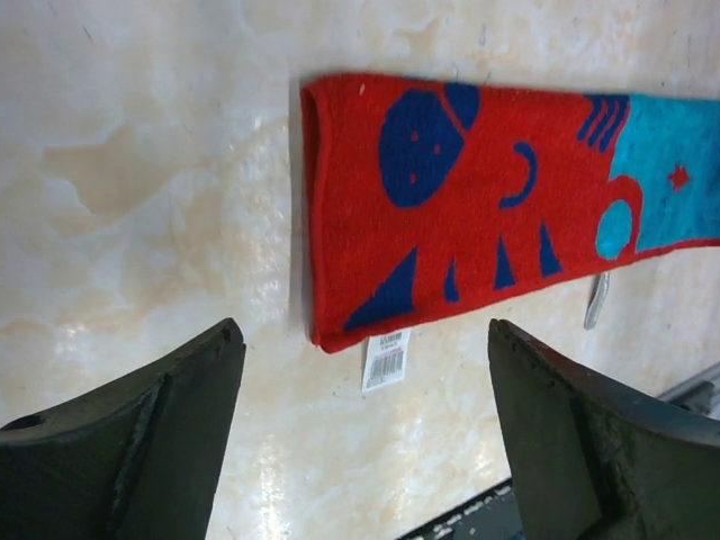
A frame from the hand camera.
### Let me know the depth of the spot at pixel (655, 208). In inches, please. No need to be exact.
15in.

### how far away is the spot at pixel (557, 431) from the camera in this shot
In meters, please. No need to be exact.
0.10m.

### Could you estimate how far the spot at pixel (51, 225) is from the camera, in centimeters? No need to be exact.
16cm.

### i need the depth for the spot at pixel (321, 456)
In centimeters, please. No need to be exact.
26cm.

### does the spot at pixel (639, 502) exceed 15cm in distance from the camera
Nope.

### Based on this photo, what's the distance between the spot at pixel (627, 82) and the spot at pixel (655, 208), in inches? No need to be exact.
4in.

